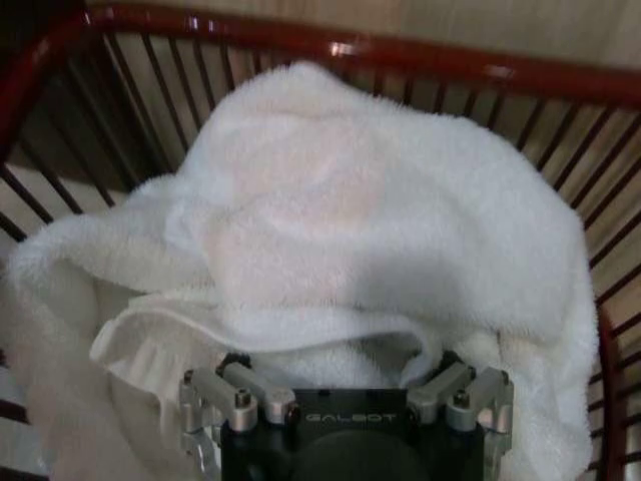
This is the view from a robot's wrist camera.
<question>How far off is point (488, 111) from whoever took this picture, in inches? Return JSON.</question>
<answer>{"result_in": 7.5}</answer>
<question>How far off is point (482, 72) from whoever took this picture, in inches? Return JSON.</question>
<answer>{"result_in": 6.5}</answer>
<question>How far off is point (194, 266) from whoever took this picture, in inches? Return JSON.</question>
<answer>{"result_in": 6.7}</answer>
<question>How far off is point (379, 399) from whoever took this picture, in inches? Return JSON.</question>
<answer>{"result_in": 5.3}</answer>
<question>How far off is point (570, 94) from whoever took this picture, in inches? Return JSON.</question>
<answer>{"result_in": 6.2}</answer>
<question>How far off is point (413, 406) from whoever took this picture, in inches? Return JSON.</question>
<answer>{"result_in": 4.9}</answer>
